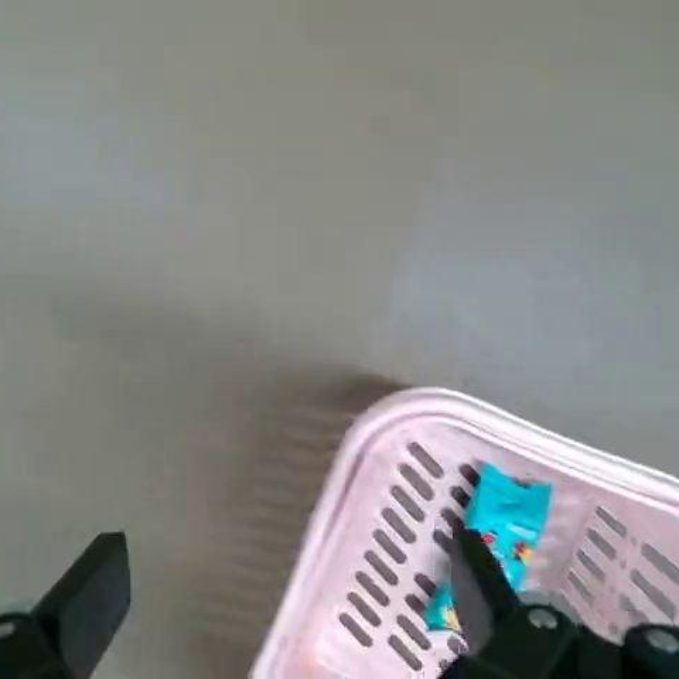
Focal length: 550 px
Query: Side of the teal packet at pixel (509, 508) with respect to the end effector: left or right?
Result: right
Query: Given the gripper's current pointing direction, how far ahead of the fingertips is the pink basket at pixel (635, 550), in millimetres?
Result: around 156 mm
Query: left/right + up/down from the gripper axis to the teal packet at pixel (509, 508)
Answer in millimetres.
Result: right by 136 mm; down by 86 mm
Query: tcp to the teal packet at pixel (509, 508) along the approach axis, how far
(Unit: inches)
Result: around 8.5 in
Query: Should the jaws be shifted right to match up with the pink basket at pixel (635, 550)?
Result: yes
